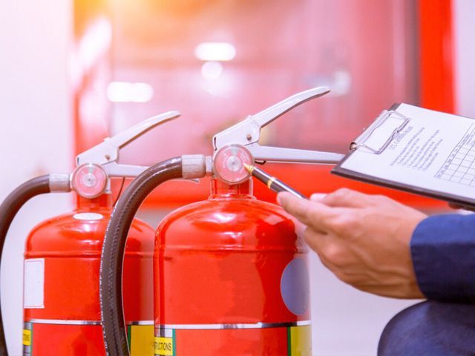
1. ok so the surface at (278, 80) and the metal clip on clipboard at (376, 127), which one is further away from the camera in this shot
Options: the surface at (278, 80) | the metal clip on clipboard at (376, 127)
the surface at (278, 80)
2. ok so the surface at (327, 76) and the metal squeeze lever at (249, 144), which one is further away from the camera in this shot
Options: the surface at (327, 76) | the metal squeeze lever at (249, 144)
the surface at (327, 76)
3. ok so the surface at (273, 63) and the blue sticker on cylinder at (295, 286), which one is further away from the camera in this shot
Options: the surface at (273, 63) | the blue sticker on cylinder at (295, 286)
the surface at (273, 63)
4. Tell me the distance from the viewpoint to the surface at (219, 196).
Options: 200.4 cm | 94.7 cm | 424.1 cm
94.7 cm
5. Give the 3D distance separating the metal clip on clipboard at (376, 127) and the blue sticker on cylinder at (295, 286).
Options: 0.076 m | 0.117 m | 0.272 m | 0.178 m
0.178 m
